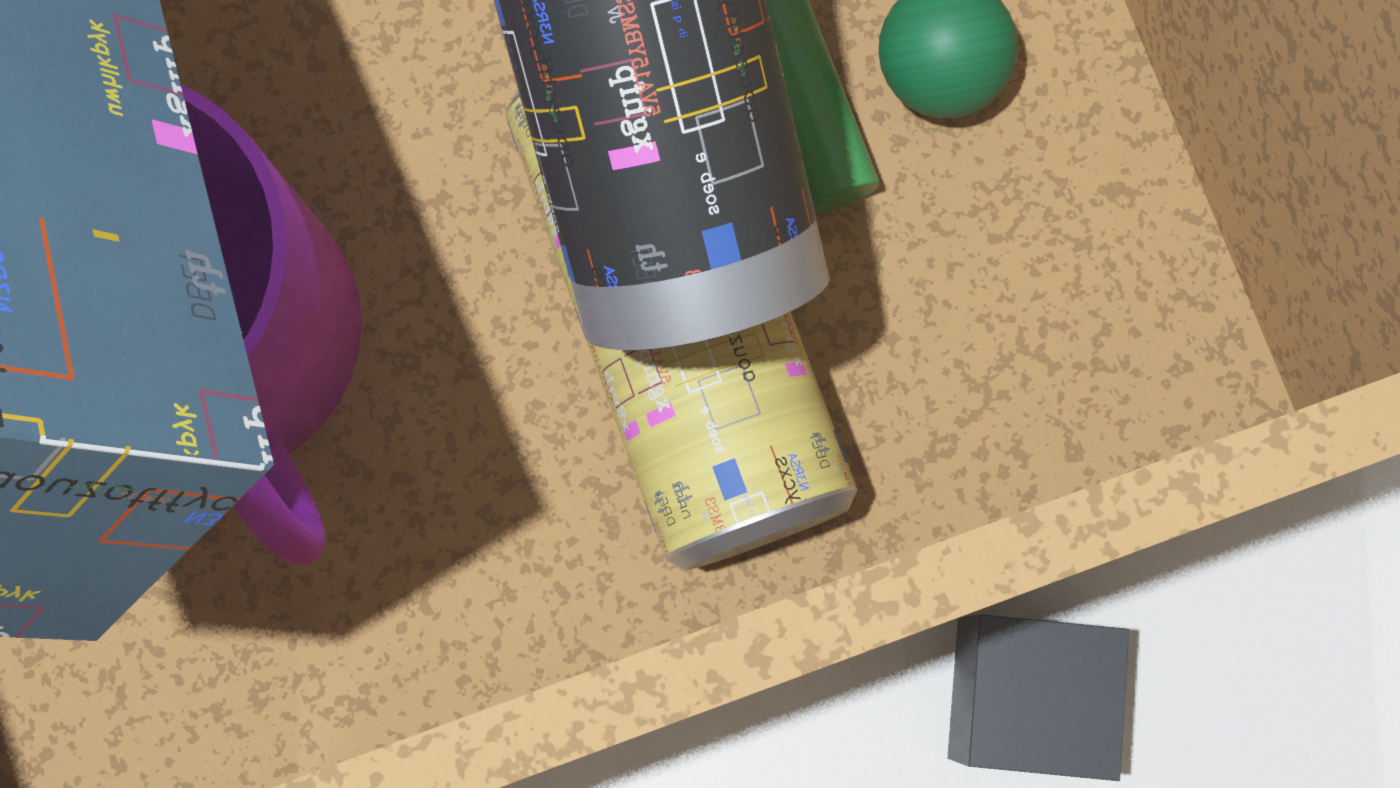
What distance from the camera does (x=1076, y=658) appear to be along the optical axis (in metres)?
0.460

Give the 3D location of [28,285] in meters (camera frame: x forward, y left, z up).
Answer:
(0.306, 0.113, 0.018)

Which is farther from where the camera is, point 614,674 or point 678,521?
point 678,521

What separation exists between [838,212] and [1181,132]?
10.0 centimetres

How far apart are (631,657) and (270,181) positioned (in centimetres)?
15.4

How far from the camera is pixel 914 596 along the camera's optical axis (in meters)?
0.331

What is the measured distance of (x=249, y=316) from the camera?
1.650 ft

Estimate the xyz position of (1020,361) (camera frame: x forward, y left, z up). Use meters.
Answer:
(0.507, -0.089, 0.009)

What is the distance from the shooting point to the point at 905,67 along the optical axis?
0.488m

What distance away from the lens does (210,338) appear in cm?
32.8

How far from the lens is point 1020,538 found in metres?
0.332

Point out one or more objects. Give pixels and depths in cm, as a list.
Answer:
- block (1039, 696): 45.9 cm

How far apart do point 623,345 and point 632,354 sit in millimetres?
51

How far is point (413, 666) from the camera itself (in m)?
0.493

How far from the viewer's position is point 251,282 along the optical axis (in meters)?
0.504

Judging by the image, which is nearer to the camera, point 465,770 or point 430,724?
point 465,770

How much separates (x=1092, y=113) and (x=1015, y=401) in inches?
3.39

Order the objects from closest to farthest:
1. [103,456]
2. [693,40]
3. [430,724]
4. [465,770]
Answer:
[103,456] < [465,770] < [693,40] < [430,724]
